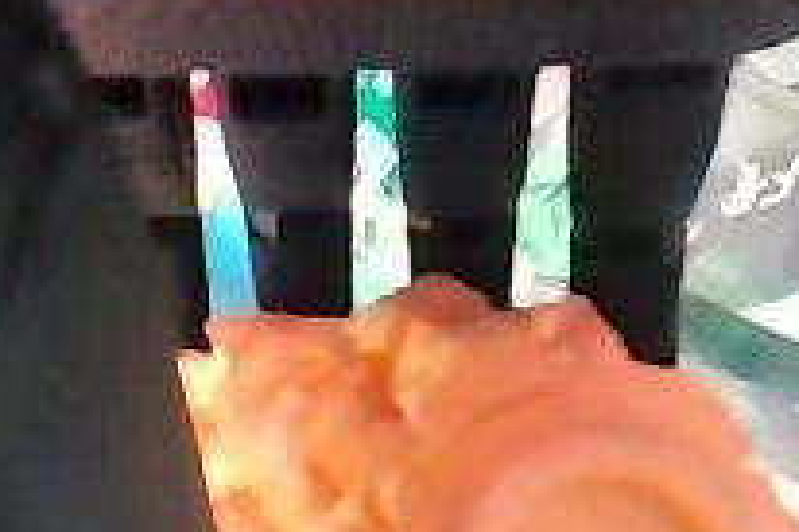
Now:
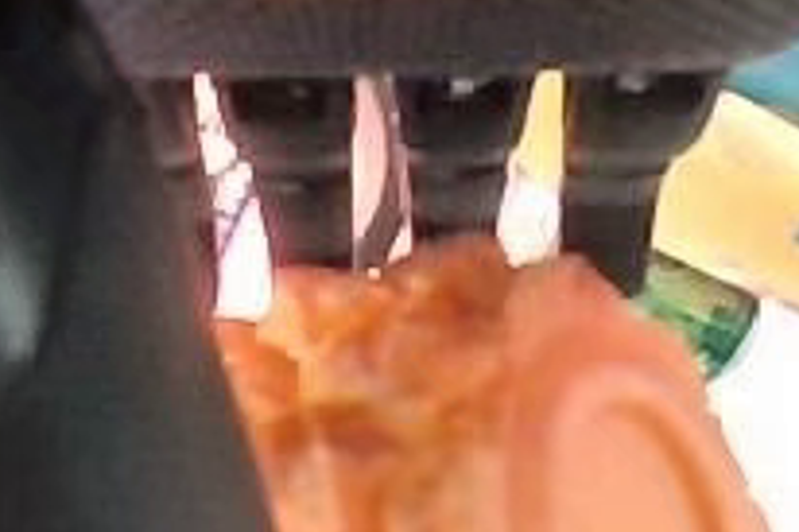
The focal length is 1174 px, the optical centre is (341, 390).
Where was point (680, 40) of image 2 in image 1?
on the gripper
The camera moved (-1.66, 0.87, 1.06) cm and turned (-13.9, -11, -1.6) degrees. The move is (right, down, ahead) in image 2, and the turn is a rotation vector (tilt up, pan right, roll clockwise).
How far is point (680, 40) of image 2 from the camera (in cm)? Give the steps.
Match in image 1: it moves with the camera, so can't triangulate
Depth by eye ~ 7.5 cm
